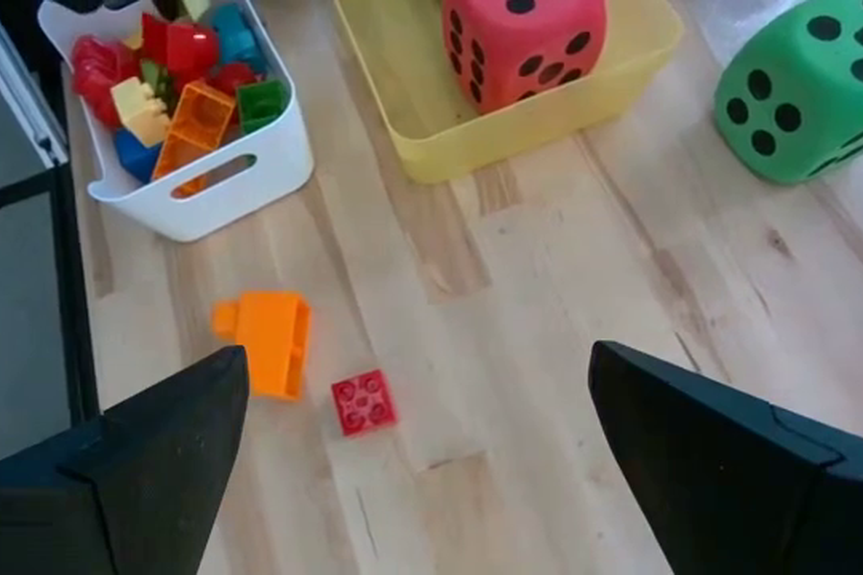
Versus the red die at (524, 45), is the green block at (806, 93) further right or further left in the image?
Right.
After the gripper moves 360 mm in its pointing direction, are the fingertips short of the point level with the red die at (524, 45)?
No.
